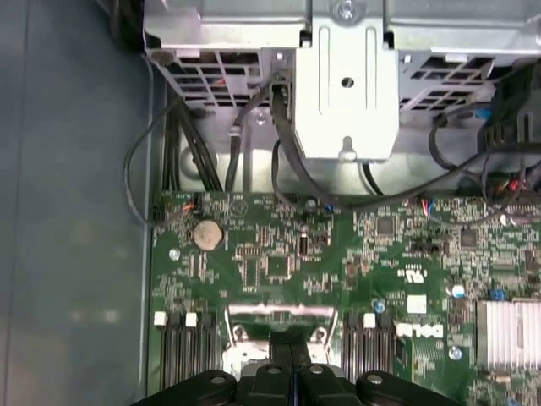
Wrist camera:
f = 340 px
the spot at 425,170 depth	247 mm
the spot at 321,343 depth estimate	227 mm
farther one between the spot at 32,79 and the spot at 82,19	the spot at 82,19
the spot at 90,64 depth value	154 mm
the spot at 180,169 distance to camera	254 mm
